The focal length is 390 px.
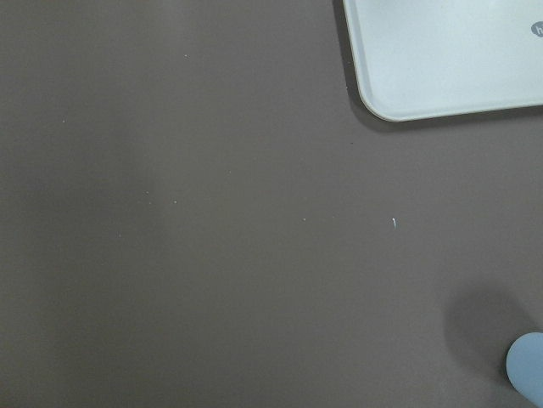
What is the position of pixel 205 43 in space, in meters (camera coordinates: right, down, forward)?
(-0.060, -0.147, 0.357)

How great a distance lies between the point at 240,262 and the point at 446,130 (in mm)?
226

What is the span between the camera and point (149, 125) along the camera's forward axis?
34.4 centimetres

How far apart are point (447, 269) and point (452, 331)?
5.5 cm

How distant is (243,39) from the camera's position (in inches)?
14.20

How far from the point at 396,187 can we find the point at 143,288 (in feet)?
0.78

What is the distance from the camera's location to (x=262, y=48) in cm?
36.1

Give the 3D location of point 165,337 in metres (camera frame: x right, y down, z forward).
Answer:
(-0.088, 0.108, 0.326)

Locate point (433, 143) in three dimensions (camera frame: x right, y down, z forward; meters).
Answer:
(0.149, -0.058, 0.366)

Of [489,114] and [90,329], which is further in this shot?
[489,114]

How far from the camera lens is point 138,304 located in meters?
0.33

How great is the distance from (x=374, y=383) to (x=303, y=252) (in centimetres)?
12.7

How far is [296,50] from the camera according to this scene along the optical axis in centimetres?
36.4

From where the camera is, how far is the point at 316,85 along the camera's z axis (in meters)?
0.36

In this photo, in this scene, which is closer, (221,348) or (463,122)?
(221,348)

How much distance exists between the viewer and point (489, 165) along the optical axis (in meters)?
0.37

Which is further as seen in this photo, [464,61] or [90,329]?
[464,61]

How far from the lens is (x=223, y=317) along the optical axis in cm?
33.2

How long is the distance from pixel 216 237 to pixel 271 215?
0.05m

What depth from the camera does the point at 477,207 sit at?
363 millimetres

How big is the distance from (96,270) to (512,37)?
0.44m
